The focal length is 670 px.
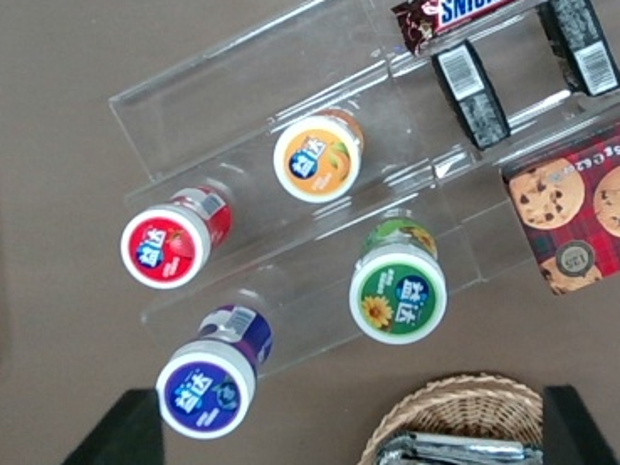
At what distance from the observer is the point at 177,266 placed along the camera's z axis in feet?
1.413

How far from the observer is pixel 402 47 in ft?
1.722

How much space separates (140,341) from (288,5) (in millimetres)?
332

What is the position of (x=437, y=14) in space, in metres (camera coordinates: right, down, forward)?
(0.087, -0.151, 0.440)

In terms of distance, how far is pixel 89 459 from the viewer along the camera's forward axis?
129mm

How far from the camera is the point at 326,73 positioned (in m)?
0.553

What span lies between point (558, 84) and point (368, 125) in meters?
0.162

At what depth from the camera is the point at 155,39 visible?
1.879 ft

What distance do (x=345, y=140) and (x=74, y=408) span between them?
42.8cm

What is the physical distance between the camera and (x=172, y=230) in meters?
0.425

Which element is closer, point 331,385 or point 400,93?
point 400,93

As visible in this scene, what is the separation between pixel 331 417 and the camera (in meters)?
0.638

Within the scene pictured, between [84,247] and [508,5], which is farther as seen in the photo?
[84,247]

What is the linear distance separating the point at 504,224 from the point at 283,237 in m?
0.191

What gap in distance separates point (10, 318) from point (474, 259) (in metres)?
0.426

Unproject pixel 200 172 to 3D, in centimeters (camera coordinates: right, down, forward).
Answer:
(-9.1, -5.2, 57.5)

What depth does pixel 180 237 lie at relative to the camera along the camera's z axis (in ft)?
1.399

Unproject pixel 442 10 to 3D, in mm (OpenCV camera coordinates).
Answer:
(90, -153, 438)

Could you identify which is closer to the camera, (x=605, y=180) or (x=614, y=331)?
(x=605, y=180)

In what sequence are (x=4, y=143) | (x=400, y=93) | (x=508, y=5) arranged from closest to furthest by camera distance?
(x=508, y=5) < (x=400, y=93) < (x=4, y=143)

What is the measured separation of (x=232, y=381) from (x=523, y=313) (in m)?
0.297

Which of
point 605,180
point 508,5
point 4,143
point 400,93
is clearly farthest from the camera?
point 4,143

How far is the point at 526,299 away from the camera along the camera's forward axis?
58.0 centimetres
